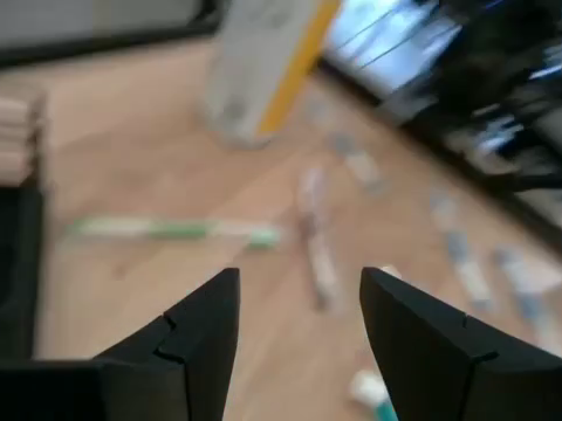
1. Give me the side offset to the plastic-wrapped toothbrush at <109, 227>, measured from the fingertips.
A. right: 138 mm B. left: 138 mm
B
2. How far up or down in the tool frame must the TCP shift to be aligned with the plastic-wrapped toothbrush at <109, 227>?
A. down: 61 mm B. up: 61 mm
A
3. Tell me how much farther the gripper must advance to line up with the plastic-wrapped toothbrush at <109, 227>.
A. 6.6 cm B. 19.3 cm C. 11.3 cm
B
